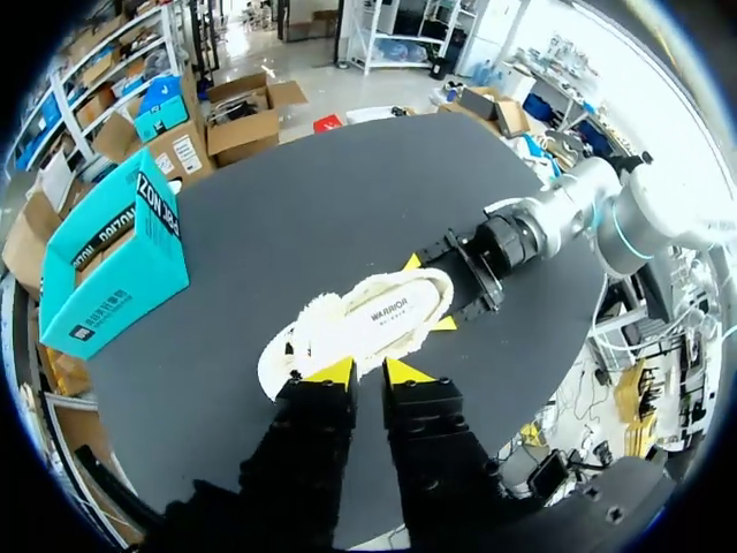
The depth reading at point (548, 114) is 251.9 cm.
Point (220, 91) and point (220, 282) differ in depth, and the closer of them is point (220, 282).
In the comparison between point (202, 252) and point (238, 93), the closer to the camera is point (202, 252).
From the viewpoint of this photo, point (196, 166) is 103.0 cm away.
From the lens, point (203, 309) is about 29.3 cm away.
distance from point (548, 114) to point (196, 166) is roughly 456.1 cm
